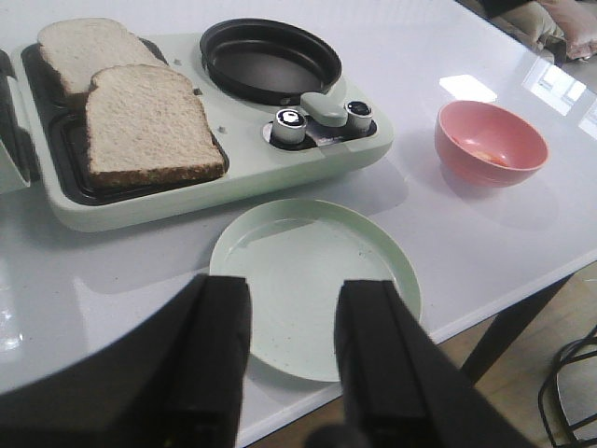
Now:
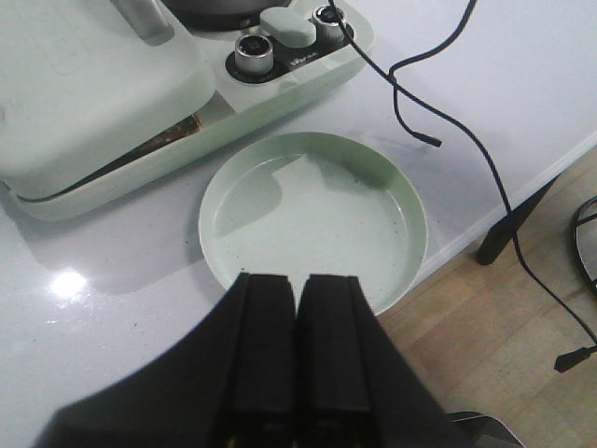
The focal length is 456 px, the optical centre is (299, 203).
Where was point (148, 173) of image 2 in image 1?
[176, 206]
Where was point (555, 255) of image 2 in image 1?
[535, 392]
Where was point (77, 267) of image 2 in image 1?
[86, 279]
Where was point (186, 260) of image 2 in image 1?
hidden
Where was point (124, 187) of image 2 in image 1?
[151, 213]
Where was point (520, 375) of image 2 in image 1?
out of view
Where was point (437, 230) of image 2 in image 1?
[430, 312]
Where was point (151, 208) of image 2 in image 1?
[167, 241]
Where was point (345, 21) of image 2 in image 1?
[371, 117]
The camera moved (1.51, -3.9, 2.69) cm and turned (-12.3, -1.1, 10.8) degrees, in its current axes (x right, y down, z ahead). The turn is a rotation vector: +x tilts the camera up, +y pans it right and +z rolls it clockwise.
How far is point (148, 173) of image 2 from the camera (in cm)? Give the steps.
In image 1: (176, 206)
Lens distortion: small
With the camera's turn undone = (176, 206) rotated by (12.3, 1.1, -10.8) degrees = (177, 130)
Parallax in y = 130 - 173 = -43 px
Pixels from centre = 130 - 203 = -73 px
Depth = (focal length × move down - pixels from centre × move ahead) / parallax = (456 × (-3.9) - (-73) × 2.69) / (-43) = (-1778.4 - (-196.37)) / (-43) = -1582.03 / (-43) = 36.8 cm
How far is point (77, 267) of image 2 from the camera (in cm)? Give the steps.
In image 1: (86, 279)
Lens distortion: small
With the camera's turn undone = (86, 279) rotated by (12.3, 1.1, -10.8) degrees = (109, 217)
Parallax in y = 217 - 267 = -50 px
Pixels from centre = 217 - 203 = 14 px
Depth = (focal length × move down - pixels from centre × move ahead) / parallax = (456 × (-3.9) - 14 × 2.69) / (-50) = (-1778.4 - 37.66) / (-50) = -1816.06 / (-50) = 36.3 cm
